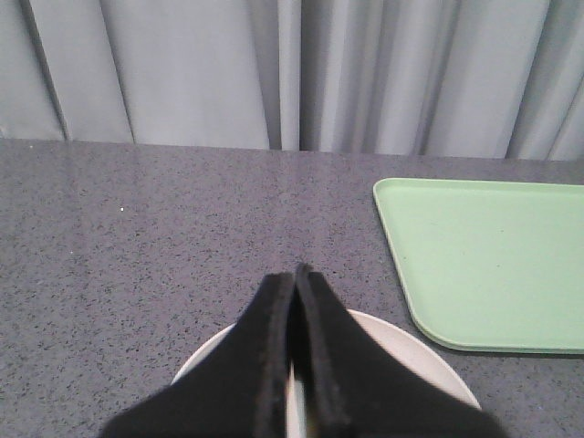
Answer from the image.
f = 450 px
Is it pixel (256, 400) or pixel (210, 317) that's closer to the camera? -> pixel (256, 400)
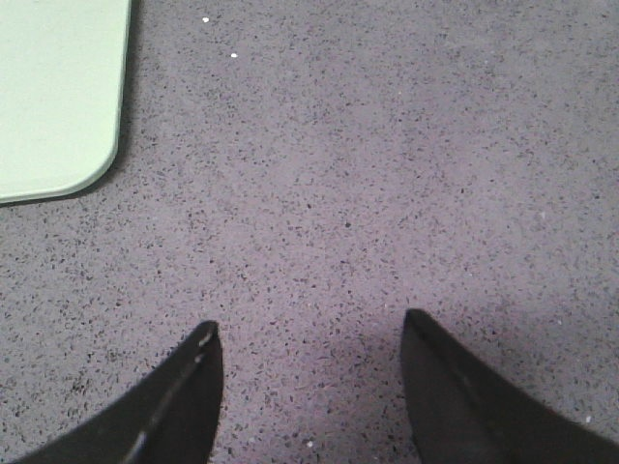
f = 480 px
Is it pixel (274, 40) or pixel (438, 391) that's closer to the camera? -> pixel (438, 391)
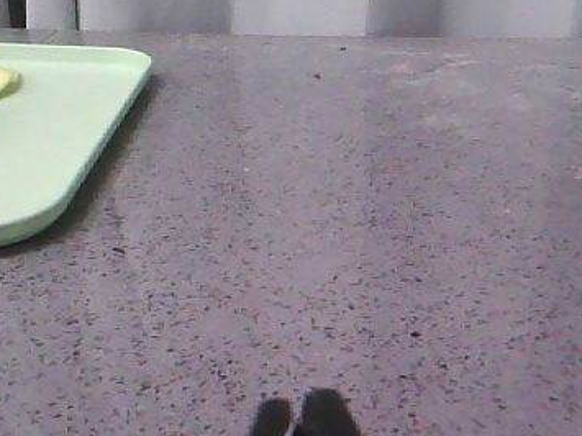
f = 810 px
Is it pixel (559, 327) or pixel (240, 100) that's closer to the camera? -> pixel (559, 327)
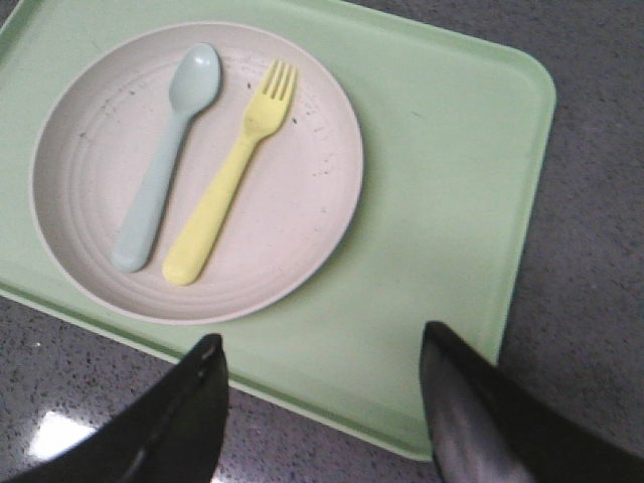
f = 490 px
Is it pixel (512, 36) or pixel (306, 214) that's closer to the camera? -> pixel (306, 214)
